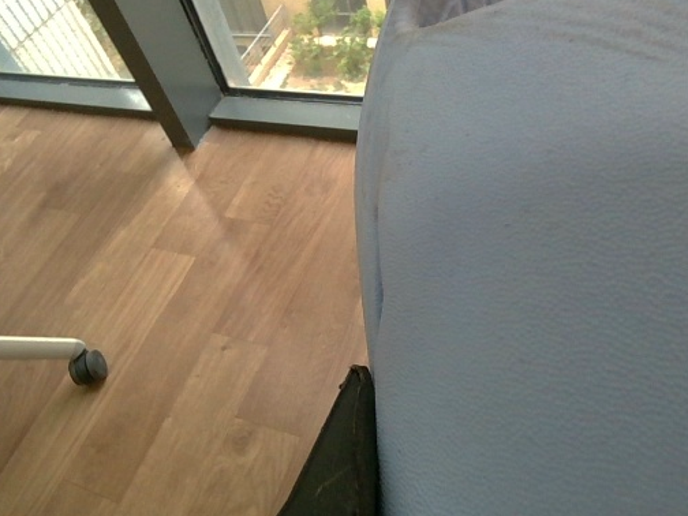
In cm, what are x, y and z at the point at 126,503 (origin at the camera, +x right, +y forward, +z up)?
(-29.4, 71.6, -33.1)

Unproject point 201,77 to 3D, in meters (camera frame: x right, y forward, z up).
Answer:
(-0.298, 1.133, 0.377)

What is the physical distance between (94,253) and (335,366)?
563 mm

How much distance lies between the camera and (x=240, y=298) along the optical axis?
89.6cm

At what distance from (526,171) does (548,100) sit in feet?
0.037

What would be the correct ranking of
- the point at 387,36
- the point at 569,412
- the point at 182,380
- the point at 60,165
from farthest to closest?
the point at 60,165, the point at 182,380, the point at 387,36, the point at 569,412

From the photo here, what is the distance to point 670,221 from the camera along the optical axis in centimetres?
6.5

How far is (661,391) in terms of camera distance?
0.204 ft

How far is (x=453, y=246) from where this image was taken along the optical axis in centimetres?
7.4

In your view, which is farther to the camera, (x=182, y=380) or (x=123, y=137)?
(x=123, y=137)

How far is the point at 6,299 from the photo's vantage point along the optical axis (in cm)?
101.3

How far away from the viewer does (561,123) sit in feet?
0.237

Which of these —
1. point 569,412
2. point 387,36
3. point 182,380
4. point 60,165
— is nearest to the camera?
point 569,412

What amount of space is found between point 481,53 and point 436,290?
0.125ft

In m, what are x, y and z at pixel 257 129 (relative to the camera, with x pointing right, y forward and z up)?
(-0.187, 1.175, 0.278)

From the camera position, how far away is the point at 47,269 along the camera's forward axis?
1.041m

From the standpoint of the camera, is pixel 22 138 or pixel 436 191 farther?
pixel 22 138

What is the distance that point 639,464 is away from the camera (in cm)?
6.1

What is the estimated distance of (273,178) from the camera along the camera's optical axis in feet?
3.521

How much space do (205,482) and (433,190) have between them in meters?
0.731

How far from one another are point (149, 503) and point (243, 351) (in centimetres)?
24.3

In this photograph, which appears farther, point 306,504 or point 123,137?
point 123,137

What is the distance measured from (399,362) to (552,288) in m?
0.022
